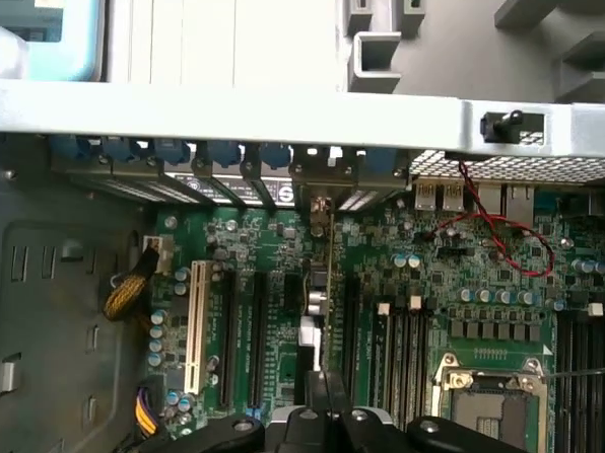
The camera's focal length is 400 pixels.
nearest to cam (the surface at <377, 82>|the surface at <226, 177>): The surface at <226, 177>
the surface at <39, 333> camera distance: 0.17 m
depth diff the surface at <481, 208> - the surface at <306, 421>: 0.13 m
